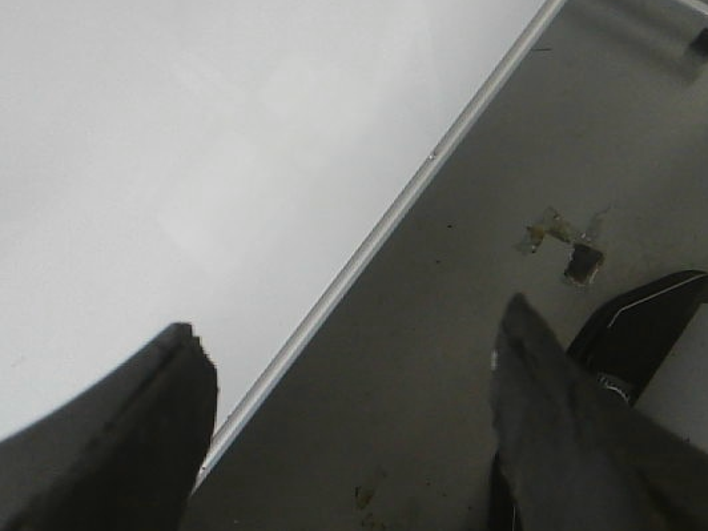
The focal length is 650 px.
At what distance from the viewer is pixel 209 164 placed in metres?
0.370

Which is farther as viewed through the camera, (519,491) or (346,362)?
(346,362)

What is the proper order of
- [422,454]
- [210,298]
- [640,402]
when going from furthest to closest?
[422,454]
[640,402]
[210,298]

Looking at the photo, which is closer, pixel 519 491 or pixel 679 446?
pixel 679 446

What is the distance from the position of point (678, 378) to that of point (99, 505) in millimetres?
828

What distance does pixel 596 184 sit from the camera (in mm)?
1058

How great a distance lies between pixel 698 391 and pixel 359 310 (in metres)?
0.495

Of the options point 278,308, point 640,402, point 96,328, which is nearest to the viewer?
point 96,328

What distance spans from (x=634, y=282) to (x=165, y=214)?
846 mm

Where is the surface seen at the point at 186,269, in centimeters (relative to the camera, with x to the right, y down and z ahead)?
(-9.9, 0.2, 39.0)

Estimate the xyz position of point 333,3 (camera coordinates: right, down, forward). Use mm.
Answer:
(-12, -153, 375)

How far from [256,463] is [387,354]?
10.25 inches

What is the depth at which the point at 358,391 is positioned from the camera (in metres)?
1.037

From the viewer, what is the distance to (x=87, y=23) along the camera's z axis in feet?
0.988

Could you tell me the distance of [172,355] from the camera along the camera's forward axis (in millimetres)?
97

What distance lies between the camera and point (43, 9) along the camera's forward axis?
0.945 ft

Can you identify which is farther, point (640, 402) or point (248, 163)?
point (640, 402)

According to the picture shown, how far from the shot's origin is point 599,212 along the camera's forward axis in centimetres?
104.8

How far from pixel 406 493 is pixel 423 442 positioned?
7.6 cm

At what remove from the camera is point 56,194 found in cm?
32.6

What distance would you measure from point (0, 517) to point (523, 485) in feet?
0.238

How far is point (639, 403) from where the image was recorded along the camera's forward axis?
2.698 ft

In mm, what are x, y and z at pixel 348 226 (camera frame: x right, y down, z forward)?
(-4, -27, 458)
